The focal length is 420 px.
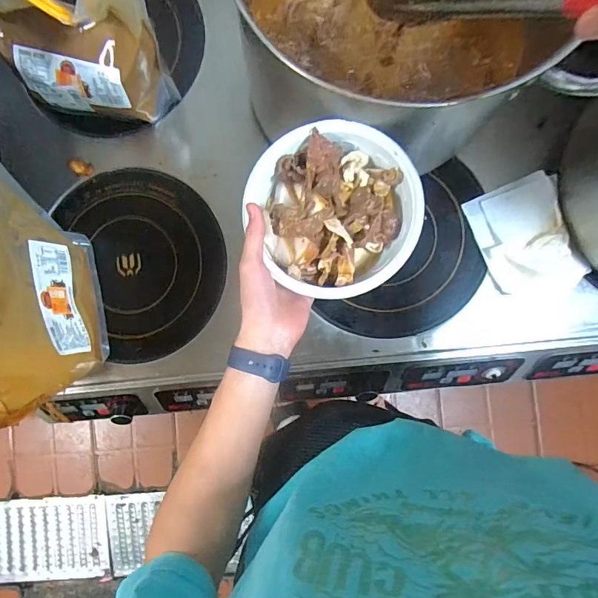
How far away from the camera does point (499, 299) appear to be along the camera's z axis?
616 millimetres

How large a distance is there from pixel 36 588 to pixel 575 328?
1.748 metres

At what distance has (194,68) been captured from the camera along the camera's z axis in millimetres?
652

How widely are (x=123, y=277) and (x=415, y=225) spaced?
40.0 centimetres

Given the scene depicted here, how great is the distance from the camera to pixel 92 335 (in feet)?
1.804

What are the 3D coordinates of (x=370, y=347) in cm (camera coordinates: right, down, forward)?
(9.4, 7.2, 60.4)

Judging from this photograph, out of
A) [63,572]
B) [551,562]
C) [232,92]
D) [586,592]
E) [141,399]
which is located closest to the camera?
[586,592]

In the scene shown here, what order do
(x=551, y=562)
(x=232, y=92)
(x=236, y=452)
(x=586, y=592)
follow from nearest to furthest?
(x=586, y=592)
(x=551, y=562)
(x=236, y=452)
(x=232, y=92)

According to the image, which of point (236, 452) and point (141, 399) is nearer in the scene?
point (236, 452)

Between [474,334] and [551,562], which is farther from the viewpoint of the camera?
[474,334]

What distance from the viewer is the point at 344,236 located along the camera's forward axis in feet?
1.432

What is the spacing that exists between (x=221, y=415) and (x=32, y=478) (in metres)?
1.375

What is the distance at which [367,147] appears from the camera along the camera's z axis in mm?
464

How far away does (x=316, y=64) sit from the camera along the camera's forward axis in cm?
57.7

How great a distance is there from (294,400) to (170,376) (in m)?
0.187

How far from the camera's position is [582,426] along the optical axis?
1432 millimetres

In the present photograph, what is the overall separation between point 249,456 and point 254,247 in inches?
7.88

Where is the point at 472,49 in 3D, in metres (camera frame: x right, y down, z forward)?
(0.201, -0.297, 0.583)

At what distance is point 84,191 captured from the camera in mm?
597

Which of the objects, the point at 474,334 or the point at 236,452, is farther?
the point at 474,334

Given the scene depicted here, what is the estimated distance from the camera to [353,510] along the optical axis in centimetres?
32.4

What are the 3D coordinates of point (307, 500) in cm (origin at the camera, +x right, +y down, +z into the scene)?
(0.5, 16.7, 33.6)

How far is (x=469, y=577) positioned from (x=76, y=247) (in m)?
0.569
